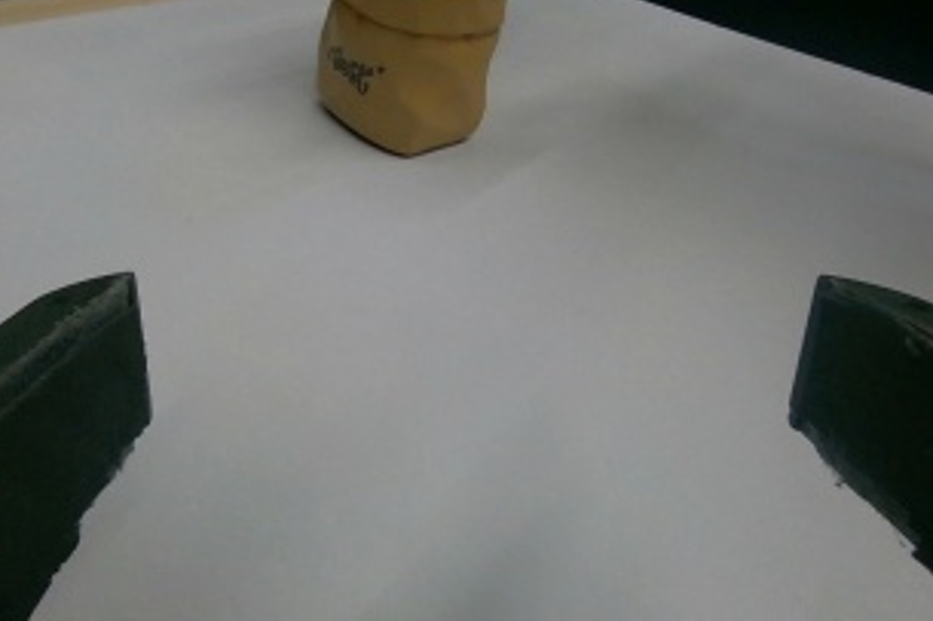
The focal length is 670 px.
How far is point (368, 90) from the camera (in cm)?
29.4
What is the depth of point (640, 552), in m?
0.172
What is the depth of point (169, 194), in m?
0.258
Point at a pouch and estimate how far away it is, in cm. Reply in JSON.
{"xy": [408, 38], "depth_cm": 27.4}
